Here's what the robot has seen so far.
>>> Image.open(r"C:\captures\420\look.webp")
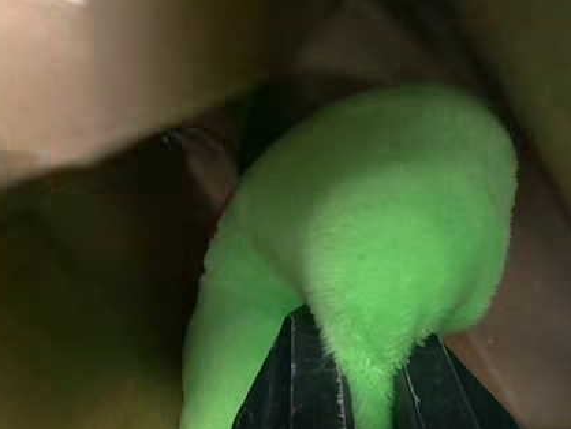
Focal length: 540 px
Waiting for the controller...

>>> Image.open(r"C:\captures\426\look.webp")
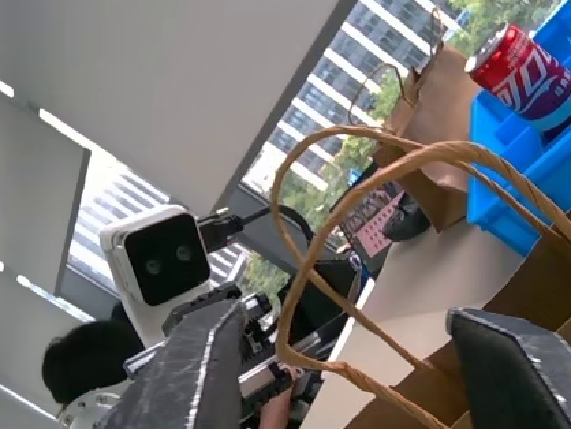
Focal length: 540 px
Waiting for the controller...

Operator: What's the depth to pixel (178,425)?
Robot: Roughly 59 millimeters.
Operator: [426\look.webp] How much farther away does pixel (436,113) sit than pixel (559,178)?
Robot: About 246 millimeters.
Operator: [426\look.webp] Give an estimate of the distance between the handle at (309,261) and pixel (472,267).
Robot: About 419 millimeters, straight-line.
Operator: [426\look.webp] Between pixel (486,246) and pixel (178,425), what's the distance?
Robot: About 560 millimeters apart.
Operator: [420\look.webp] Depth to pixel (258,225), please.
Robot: 103 millimeters or so.
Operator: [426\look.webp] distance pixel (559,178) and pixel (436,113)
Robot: It's about 266 millimeters.
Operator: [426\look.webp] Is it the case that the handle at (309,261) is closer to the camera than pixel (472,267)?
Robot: Yes.
